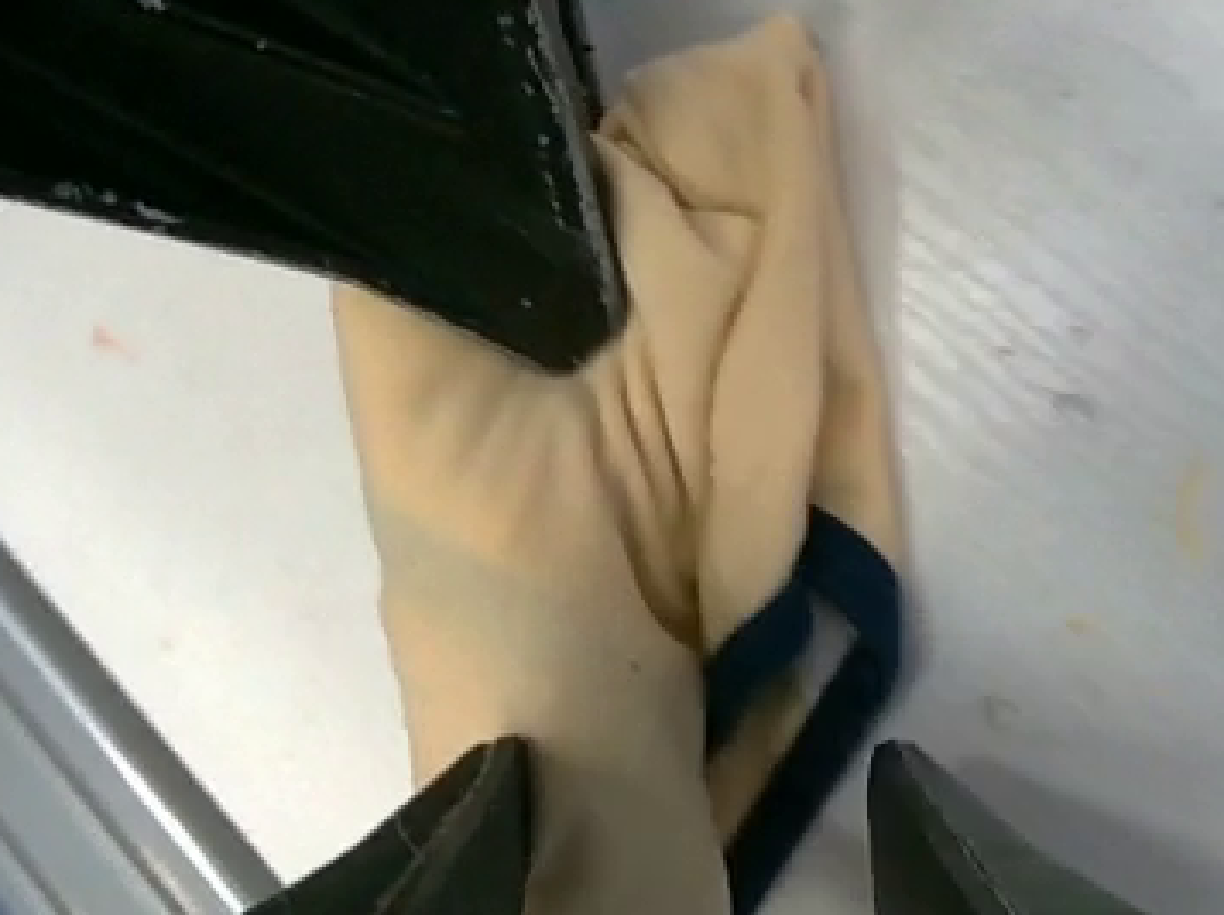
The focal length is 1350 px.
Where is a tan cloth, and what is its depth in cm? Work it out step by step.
Position in the image: (588, 522)
Endpoints: (385, 623), (897, 528)
Size in the image = sqrt((897 - 385)^2 + (623 - 528)^2) = 521 px
Actual size: about 6.0 cm
Depth = focal length * actual size / size in the image = 1350 * 6.0 / 521 = 15.5 cm
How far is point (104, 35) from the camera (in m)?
0.115
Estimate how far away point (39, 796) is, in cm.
26.2
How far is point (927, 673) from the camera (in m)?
0.157
